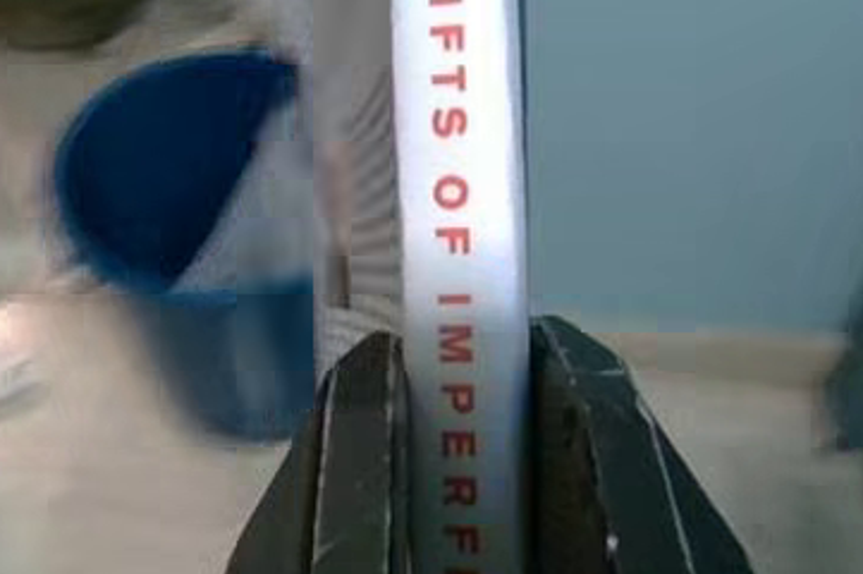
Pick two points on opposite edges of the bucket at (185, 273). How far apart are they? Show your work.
Actual size ≈ 31.0 cm
Opposite edges: (169, 64), (196, 417)
Apparent size = √((196 - 169)² + (417 - 64)²) = 354 px
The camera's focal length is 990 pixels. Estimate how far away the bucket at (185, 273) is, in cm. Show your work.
Depth = focal length × actual size / apparent size = 990 × 31.0 / 354 = 86.7 cm
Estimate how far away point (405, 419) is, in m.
0.09
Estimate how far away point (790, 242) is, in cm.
80.9
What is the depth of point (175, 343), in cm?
77.5
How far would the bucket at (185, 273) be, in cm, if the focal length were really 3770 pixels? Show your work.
Depth = focal length × actual size / apparent size = 3770 × 31.0 / 354 = 330.1 cm
